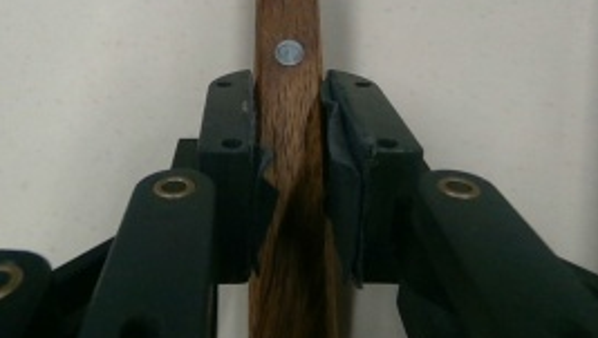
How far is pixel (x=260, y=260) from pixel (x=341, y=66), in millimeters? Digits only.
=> 55
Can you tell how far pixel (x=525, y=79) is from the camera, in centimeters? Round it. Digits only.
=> 12
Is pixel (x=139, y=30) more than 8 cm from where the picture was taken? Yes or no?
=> yes
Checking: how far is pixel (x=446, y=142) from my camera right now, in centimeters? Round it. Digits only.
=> 11
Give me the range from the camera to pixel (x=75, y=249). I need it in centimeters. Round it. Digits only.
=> 11
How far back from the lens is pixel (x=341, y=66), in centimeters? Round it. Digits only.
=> 12
